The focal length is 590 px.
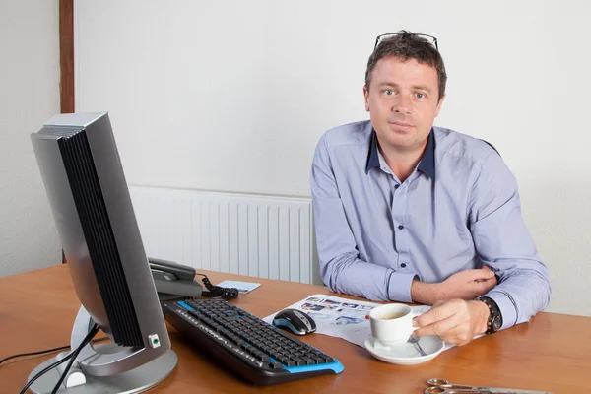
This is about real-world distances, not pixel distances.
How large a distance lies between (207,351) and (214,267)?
195 centimetres

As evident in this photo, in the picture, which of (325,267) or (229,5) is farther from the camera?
(229,5)

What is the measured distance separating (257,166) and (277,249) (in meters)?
0.42

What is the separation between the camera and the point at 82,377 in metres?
0.94

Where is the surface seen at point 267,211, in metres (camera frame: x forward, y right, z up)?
(2.79, -0.13, -0.07)

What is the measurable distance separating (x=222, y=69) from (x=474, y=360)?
2218mm

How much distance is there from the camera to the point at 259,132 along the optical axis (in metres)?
2.85

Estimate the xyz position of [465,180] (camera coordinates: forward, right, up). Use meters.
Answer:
(1.65, 0.48, 0.05)

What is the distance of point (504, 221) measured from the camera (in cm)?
157

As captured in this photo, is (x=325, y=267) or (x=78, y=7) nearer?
(x=325, y=267)

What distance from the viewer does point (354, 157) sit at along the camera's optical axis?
71.7 inches

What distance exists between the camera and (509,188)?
1.62 meters

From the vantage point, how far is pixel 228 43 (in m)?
2.91

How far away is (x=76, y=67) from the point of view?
3.45 m

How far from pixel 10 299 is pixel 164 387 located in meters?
0.69

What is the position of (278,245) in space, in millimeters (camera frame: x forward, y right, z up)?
(2787, -81, -230)

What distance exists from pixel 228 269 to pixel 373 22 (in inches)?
54.2

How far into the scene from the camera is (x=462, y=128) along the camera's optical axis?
2379 millimetres

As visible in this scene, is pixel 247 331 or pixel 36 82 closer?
pixel 247 331

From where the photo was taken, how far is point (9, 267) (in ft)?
10.5

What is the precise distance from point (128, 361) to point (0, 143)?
2609mm

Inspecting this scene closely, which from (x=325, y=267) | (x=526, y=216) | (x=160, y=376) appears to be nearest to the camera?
(x=160, y=376)

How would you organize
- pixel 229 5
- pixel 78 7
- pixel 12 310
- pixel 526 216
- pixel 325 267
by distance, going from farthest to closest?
pixel 78 7, pixel 229 5, pixel 526 216, pixel 325 267, pixel 12 310
